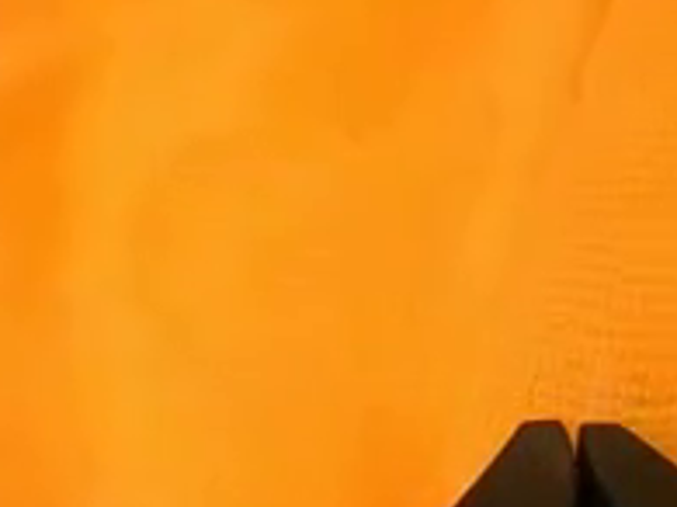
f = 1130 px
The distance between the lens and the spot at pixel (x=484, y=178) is 6.4 inches.
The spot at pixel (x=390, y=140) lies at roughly 6.7 inches from the camera.
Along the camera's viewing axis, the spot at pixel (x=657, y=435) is 4.5 inches out.
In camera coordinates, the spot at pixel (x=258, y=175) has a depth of 6.7 inches.
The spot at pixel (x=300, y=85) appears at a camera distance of 7.0 inches.
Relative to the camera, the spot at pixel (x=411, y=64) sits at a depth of 6.9 inches.
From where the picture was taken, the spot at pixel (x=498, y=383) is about 5.1 inches away.
